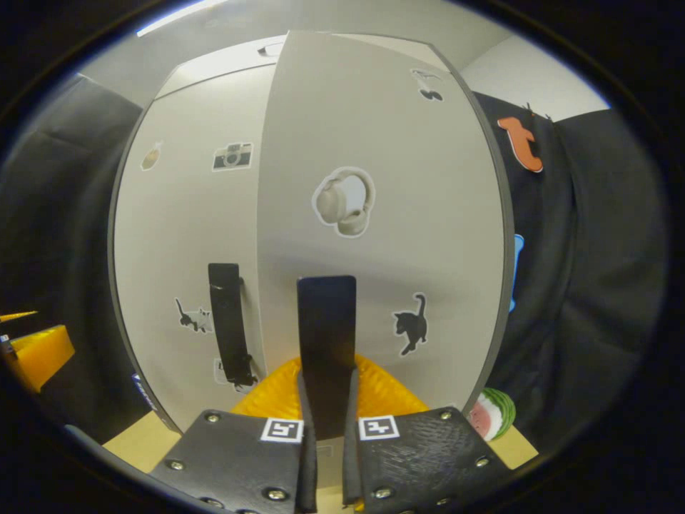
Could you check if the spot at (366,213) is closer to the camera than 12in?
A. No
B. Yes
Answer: B
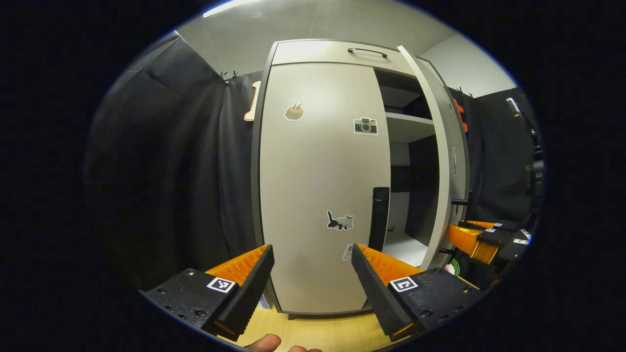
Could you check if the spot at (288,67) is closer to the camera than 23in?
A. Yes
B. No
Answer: A
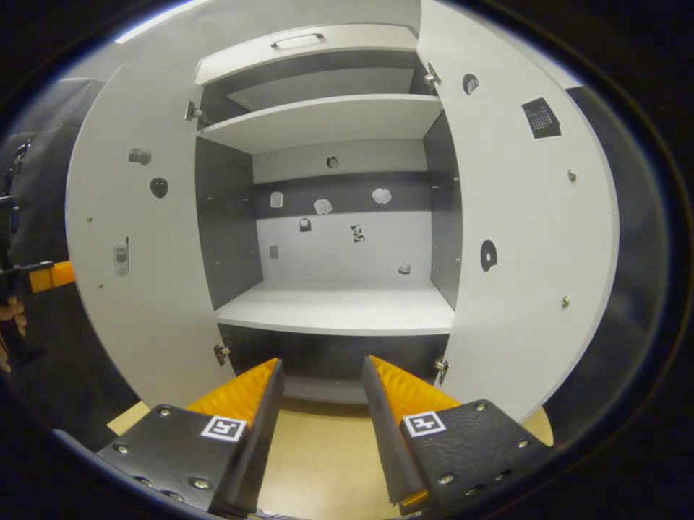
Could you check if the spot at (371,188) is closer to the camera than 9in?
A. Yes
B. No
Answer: B
